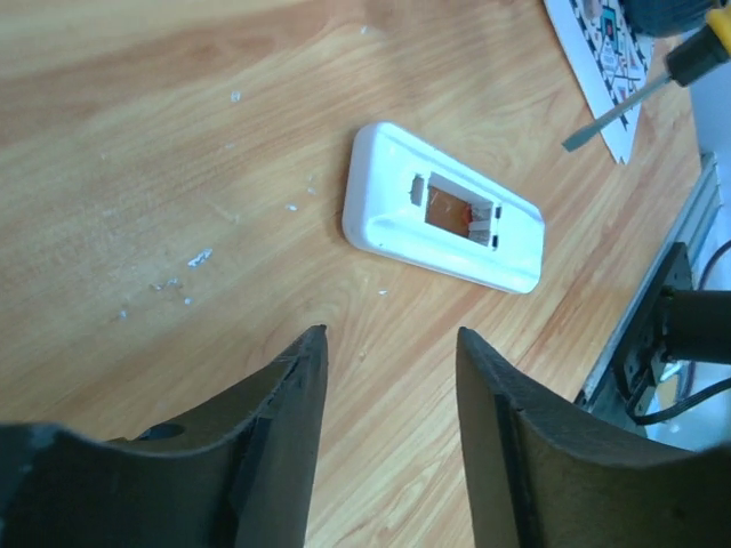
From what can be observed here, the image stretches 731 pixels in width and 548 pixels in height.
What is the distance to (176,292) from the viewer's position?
0.490 ft

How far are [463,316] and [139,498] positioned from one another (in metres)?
0.208

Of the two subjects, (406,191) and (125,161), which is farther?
(406,191)

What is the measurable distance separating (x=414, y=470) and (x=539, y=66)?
0.244 metres

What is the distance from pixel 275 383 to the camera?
0.099 meters

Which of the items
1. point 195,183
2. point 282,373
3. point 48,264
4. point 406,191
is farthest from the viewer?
point 406,191

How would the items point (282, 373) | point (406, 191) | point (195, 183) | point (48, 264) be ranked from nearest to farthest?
point (282, 373)
point (48, 264)
point (195, 183)
point (406, 191)

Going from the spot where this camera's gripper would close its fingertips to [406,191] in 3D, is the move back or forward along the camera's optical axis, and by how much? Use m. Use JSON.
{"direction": "forward", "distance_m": 0.036}

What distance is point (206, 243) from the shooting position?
0.509ft

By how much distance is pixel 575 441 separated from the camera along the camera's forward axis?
6.9 centimetres

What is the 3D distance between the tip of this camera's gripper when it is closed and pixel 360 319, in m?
0.049

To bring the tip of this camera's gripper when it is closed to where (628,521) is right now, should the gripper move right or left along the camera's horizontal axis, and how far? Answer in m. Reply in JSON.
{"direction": "right", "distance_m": 0.018}

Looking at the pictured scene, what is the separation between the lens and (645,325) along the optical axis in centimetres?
39.3

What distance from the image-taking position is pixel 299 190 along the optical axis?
17.9cm

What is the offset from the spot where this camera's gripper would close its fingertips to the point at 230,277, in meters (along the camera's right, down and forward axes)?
(-0.051, -0.018, 0.012)

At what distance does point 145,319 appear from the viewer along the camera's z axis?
0.143 metres

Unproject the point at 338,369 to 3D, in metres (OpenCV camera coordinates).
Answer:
(-0.010, 0.037, 0.190)

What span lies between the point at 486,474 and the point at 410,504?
0.133 metres

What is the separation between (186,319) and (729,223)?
2.380 feet

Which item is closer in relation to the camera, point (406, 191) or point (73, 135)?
point (73, 135)

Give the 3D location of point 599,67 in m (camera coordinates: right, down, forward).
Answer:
(0.172, -0.152, 0.353)

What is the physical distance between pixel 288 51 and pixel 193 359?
0.359 ft

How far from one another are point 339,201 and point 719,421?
25.47 inches

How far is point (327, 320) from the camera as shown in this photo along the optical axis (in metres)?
0.187

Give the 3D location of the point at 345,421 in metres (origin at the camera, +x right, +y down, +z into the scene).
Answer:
(-0.007, 0.058, 0.192)

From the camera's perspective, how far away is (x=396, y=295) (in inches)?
8.35
